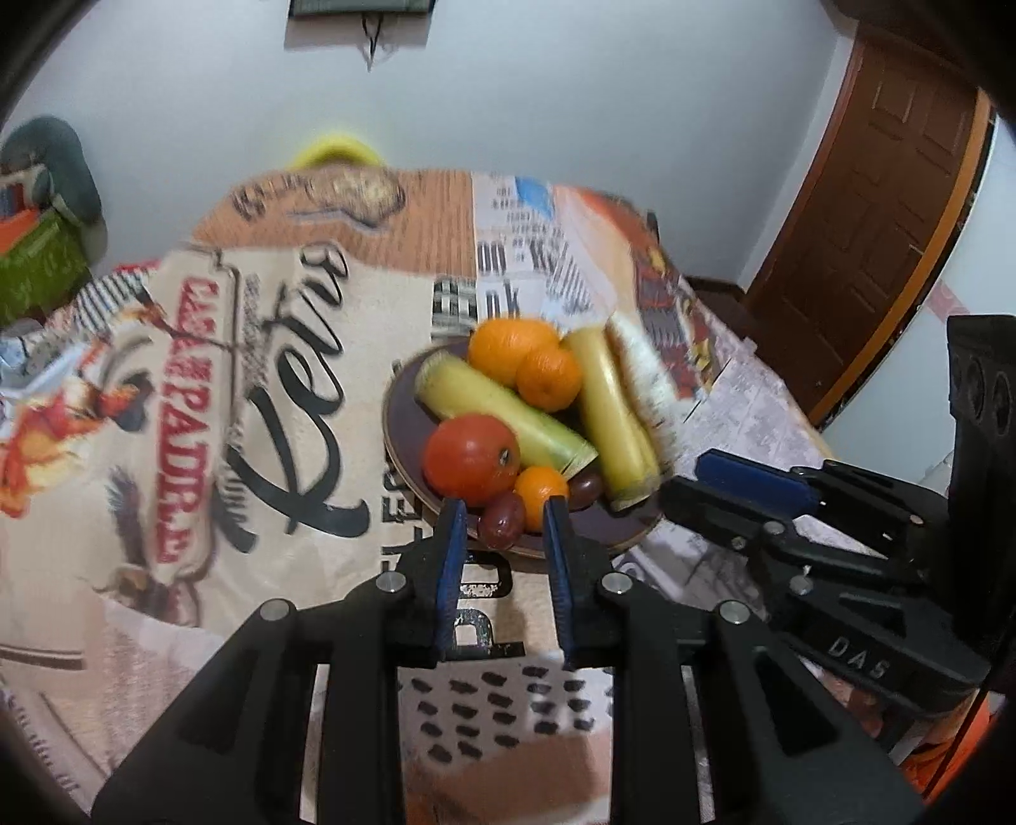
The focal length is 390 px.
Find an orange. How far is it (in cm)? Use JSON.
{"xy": [538, 482], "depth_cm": 18.8}
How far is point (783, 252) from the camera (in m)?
1.59
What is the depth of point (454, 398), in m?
0.22
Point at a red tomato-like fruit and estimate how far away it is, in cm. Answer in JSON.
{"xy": [470, 456], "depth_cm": 17.7}
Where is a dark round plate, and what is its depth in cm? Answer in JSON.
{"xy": [407, 425], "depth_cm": 22.3}
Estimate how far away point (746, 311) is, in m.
1.89
